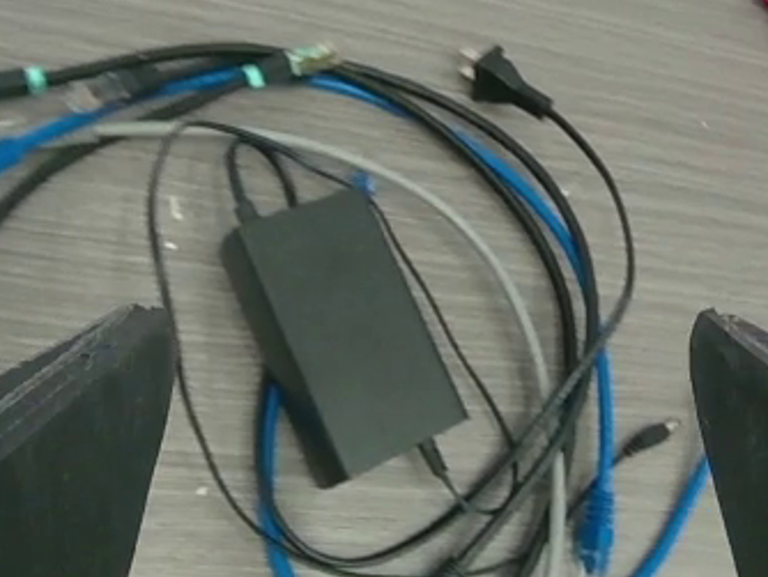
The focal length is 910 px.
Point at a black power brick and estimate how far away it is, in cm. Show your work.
Position in the image: (343, 341)
Edges: (285, 211), (394, 456)
Apparent span = √((394 - 285)² + (456 - 211)²) = 268 px
Physical span ≈ 10.1 cm
Depth = focal length × physical span / apparent span = 910 × 10.1 / 268 = 34.3 cm
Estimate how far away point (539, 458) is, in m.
0.368
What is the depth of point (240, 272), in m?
0.348
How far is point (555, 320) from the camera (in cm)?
41.9
